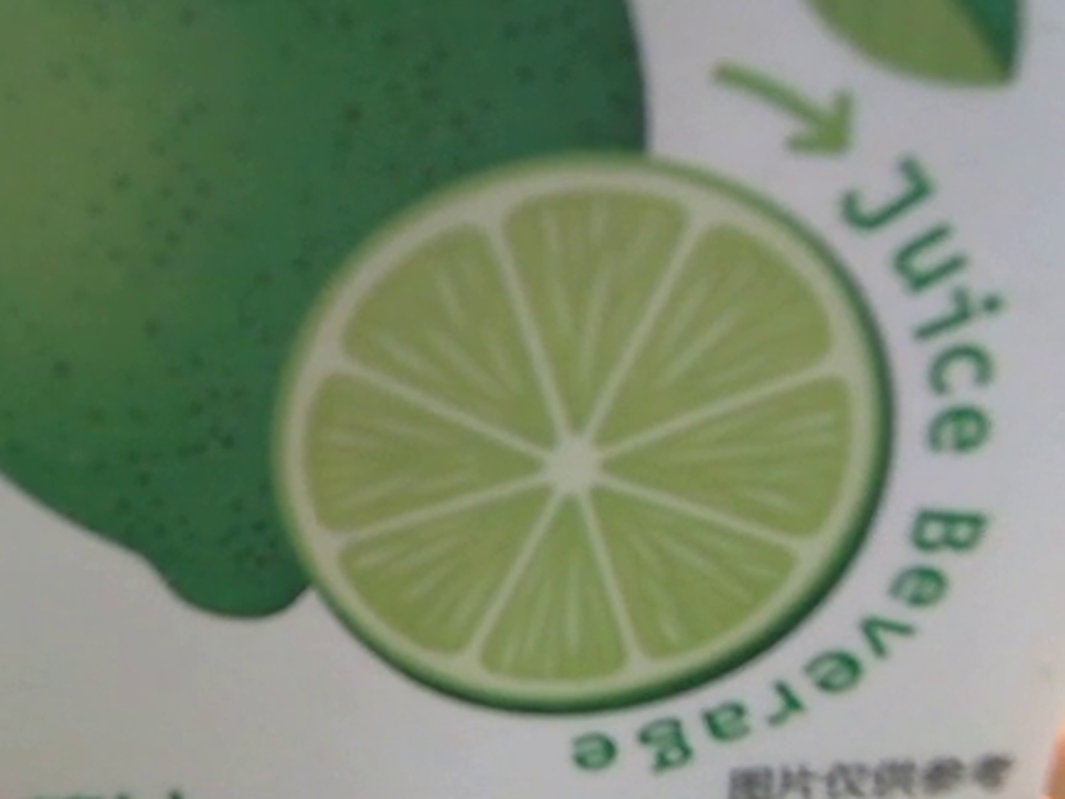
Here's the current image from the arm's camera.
### I'm about to grab the lime-labelled bottle @ x=425, y=358. How wide is it? Reply in plain English.
That'd be about 2.5 cm.

### Checking: how far is the lime-labelled bottle @ x=425, y=358 from my camera right now? Reply in plain English.
Roughly 3.8 cm.

